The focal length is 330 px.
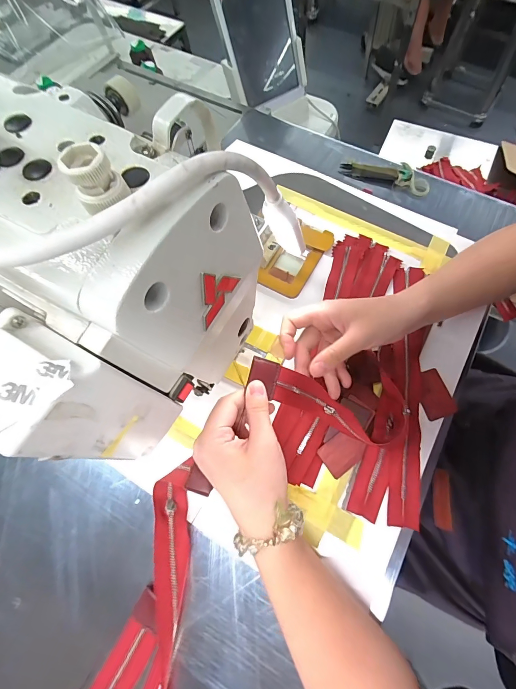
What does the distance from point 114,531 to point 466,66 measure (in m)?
2.683

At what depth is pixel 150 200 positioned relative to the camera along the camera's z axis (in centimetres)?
13.2

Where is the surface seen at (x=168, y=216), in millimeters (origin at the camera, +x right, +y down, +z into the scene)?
(-37, -55, 142)

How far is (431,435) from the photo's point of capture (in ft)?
1.132

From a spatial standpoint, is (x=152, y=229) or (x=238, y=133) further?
(x=238, y=133)

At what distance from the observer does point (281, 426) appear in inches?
13.95

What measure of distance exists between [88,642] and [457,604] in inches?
16.33

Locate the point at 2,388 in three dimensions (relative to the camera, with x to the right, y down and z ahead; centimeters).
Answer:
(-9.2, 1.5, 13.2)

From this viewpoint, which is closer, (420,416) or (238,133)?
(420,416)

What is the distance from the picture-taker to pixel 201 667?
307 millimetres

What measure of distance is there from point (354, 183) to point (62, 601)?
58.8 cm

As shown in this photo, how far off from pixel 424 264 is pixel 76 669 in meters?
0.540

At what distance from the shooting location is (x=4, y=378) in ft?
0.439

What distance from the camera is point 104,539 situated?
349 mm

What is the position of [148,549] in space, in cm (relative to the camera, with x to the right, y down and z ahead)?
(-10.2, 19.4, 34.5)

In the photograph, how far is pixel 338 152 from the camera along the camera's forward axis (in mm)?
495

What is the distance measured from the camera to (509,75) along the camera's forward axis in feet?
5.238

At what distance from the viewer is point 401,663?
0.863 ft

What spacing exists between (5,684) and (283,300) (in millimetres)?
427

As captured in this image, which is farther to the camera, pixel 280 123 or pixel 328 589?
pixel 280 123

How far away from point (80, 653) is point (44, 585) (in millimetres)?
65

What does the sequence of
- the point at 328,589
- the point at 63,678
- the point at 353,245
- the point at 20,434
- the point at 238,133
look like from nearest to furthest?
the point at 20,434 → the point at 328,589 → the point at 63,678 → the point at 353,245 → the point at 238,133

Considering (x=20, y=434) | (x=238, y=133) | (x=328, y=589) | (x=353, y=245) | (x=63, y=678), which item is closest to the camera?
(x=20, y=434)
